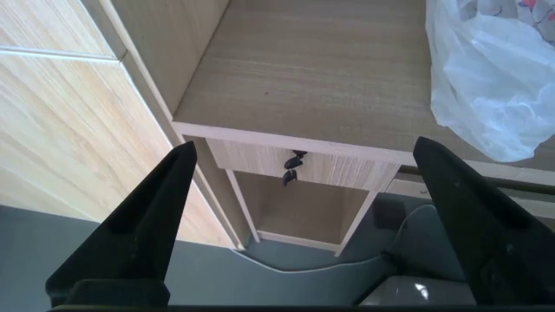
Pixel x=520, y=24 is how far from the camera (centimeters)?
Somewhere near 28.6 centimeters.
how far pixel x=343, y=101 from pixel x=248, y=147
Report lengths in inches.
About 6.0 inches, straight-line.
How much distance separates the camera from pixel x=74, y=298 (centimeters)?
Roughly 6.2 centimeters.
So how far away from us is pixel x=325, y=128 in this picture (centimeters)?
Approximately 36.2 centimeters.
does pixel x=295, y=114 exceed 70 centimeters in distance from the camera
No.
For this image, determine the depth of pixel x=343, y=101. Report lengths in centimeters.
Somewhere near 38.6 centimeters.
